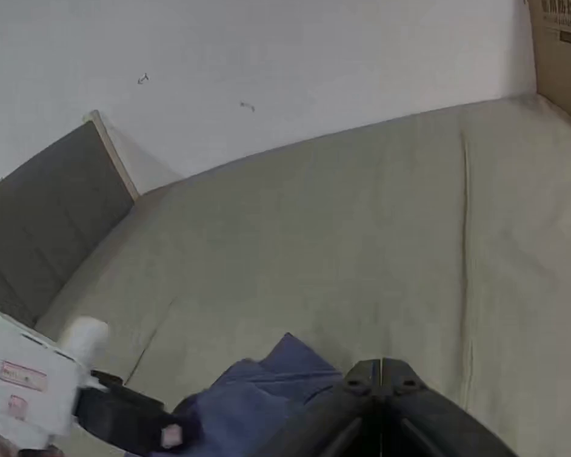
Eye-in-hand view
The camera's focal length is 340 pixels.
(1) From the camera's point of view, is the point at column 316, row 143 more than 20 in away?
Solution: Yes
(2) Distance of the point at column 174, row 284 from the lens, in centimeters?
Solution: Roughly 66.1 cm.
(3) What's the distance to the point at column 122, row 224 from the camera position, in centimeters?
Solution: Its depth is about 113.6 cm.
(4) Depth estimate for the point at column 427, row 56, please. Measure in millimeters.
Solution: The depth is 868 mm.
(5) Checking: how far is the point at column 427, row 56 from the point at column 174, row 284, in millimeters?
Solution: Just about 894 mm.
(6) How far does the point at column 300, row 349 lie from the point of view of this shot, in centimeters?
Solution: It's about 40.2 cm away.
